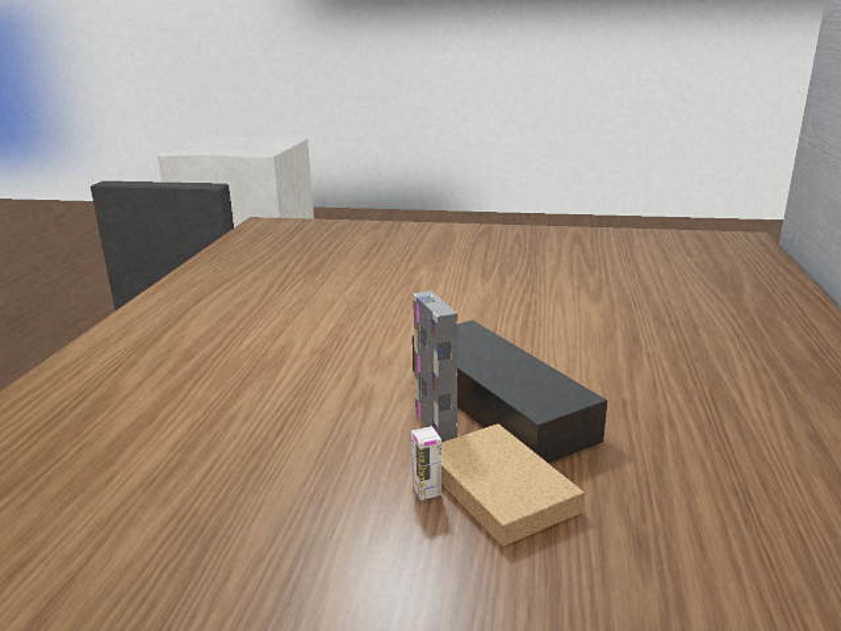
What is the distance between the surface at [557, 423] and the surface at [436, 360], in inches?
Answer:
5.3
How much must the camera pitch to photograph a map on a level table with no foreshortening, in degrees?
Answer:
67
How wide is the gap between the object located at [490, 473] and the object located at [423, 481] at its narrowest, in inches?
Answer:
0.2
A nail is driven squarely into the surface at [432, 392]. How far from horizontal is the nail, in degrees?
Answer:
0
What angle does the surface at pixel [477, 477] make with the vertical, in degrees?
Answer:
90
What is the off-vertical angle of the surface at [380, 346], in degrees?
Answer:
90
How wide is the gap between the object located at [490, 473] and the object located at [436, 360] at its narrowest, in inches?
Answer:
1.0
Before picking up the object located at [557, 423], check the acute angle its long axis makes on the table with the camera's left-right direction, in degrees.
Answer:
60
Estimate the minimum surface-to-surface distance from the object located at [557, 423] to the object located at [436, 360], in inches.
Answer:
1.0
